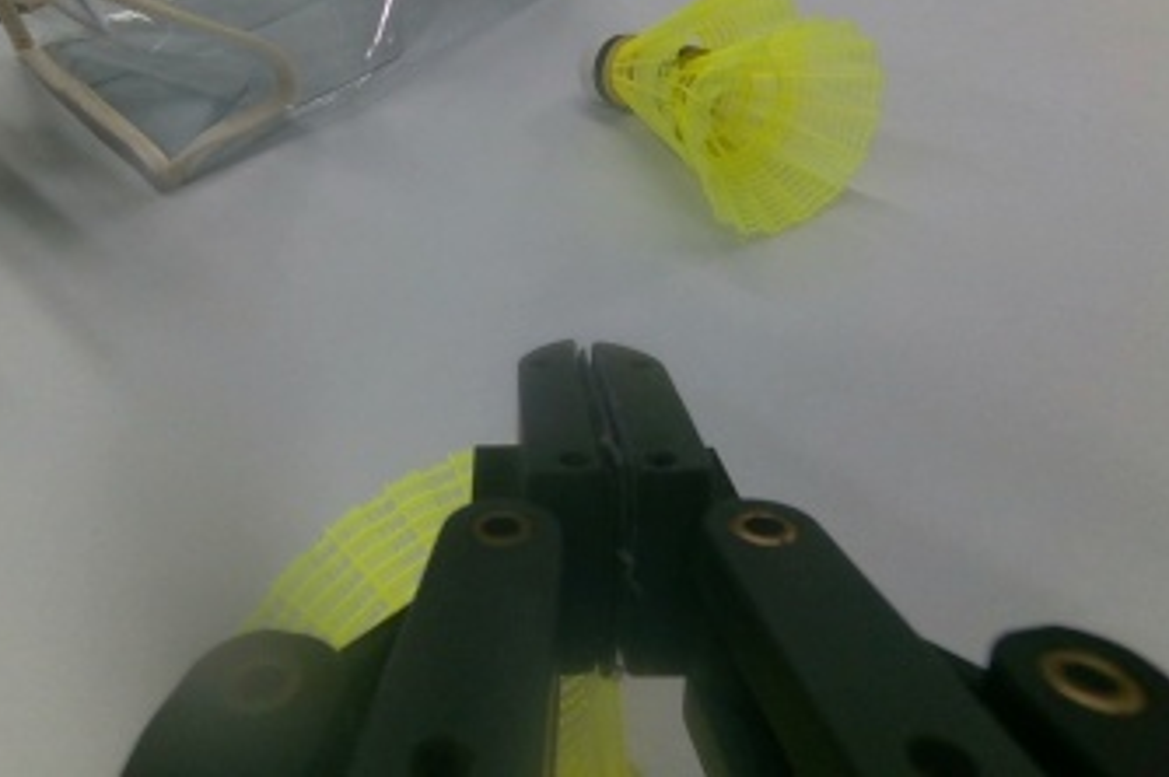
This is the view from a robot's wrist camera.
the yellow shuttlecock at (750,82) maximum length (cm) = 8
